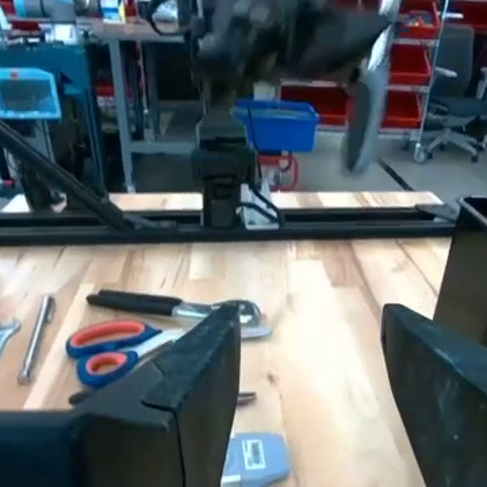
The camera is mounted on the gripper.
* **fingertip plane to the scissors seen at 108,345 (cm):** 26.8
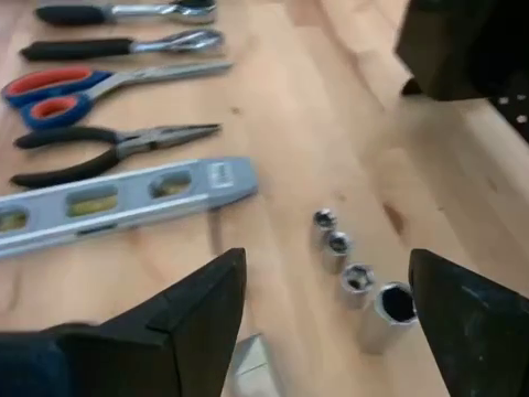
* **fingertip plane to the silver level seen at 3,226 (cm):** 11.3
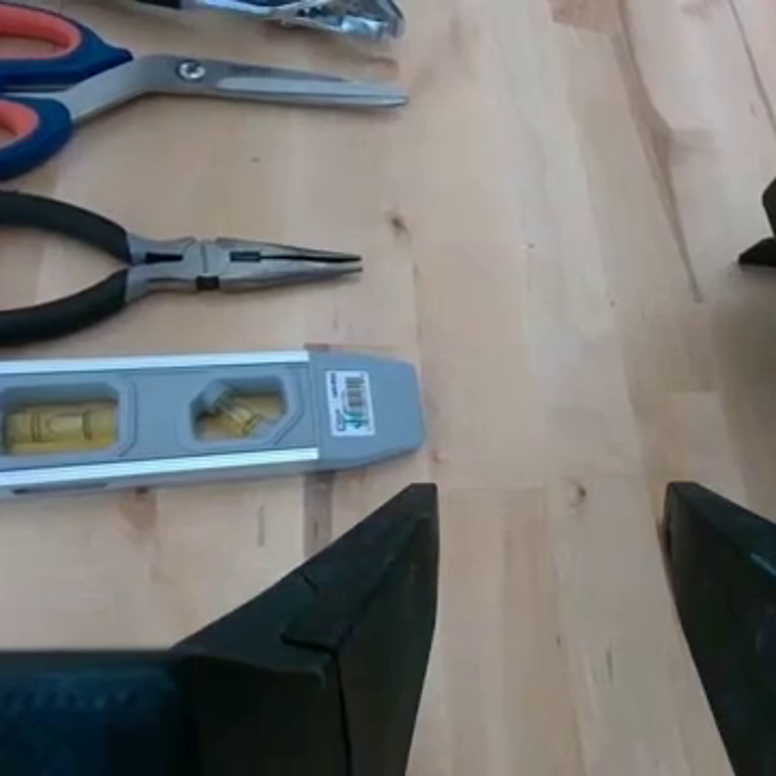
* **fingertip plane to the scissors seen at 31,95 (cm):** 18.4
